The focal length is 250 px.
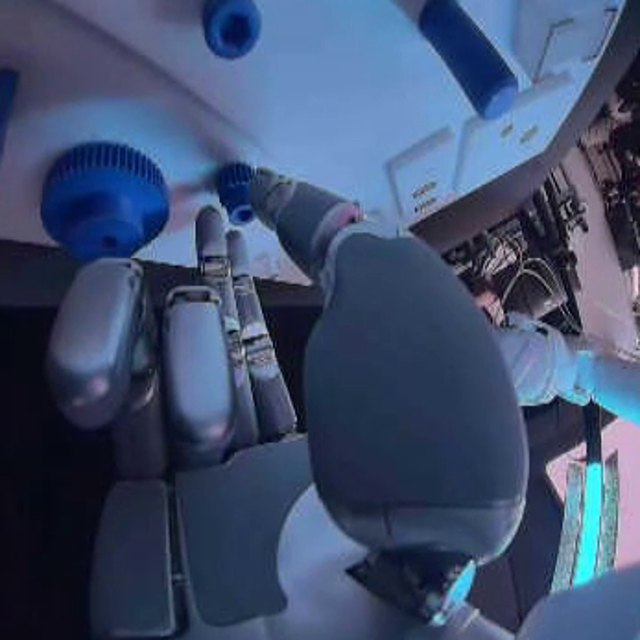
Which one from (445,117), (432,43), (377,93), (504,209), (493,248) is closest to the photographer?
(432,43)

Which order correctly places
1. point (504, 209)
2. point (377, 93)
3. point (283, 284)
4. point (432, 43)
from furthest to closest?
1. point (504, 209)
2. point (283, 284)
3. point (377, 93)
4. point (432, 43)

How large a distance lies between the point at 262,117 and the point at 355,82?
0.042 metres

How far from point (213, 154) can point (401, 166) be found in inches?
5.01

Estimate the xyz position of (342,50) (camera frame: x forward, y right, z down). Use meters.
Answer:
(0.070, 0.010, -0.078)

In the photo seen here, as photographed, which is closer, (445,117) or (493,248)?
(445,117)

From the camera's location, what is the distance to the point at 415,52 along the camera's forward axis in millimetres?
78

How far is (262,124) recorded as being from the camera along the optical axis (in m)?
0.095

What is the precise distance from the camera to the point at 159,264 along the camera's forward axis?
167mm

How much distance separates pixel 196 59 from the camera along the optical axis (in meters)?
0.056

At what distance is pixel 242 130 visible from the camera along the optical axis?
0.094 m

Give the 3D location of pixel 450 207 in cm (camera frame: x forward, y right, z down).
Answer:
(30.9, 18.5, -12.2)

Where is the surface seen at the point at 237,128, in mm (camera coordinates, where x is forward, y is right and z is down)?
(92, -36, -67)

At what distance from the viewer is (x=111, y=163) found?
0.224ft

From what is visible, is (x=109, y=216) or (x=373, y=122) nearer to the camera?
(x=109, y=216)

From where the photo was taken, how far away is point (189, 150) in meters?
0.093

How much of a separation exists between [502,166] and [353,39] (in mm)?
272

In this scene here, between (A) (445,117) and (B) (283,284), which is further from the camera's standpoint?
(B) (283,284)

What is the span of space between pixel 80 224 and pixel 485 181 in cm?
38.0

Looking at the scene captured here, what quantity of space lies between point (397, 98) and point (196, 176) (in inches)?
4.27

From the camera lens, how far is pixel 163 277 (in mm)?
186

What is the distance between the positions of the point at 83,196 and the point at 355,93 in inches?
4.86

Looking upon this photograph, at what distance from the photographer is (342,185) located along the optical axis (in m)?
0.172
